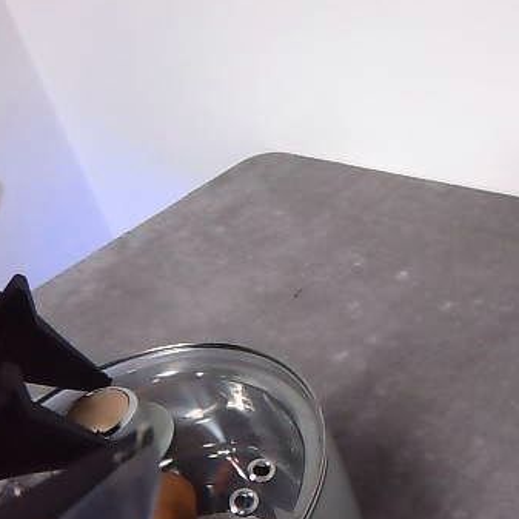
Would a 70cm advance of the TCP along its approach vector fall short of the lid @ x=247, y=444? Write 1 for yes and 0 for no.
0
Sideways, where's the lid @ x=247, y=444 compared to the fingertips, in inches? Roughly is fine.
left by 3in
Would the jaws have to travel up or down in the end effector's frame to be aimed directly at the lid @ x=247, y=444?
down
